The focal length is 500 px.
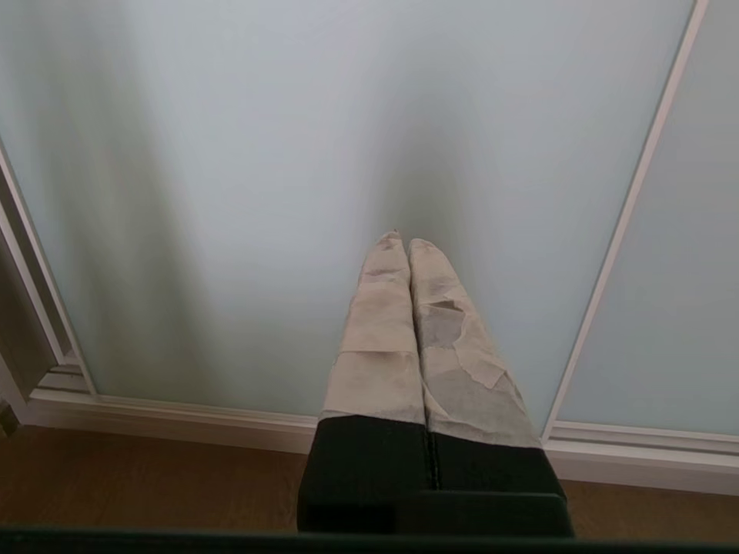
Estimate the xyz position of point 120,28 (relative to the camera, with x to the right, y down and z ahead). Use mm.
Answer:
(-277, -278, 545)

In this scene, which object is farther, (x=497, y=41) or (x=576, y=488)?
(x=576, y=488)

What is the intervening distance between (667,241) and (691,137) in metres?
0.139

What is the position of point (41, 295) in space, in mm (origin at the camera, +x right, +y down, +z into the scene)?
(-626, 35, 929)

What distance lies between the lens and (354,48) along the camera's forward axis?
539 millimetres

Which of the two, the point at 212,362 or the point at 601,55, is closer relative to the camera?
the point at 601,55

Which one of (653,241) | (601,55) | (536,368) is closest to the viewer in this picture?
(601,55)

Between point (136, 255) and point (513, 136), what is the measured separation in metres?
0.548

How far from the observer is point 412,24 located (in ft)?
1.706

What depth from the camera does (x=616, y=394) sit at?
808 mm

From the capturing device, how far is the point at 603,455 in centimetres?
84.2

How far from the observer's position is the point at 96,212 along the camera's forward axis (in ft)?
2.268

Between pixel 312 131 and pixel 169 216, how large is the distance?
243 millimetres

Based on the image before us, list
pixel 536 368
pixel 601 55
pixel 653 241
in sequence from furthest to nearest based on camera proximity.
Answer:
pixel 536 368 → pixel 653 241 → pixel 601 55

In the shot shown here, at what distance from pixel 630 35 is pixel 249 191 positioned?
0.466 m

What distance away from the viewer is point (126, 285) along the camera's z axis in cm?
76.4

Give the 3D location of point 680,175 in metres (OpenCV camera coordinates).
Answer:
(0.369, -0.120, 0.591)

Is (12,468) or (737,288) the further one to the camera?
(12,468)

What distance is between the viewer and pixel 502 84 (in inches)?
21.56

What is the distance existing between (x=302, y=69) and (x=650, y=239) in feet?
1.582

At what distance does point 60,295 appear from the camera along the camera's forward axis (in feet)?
2.594

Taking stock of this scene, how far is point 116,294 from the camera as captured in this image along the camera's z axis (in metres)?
0.777

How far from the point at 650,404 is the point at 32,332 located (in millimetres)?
1125
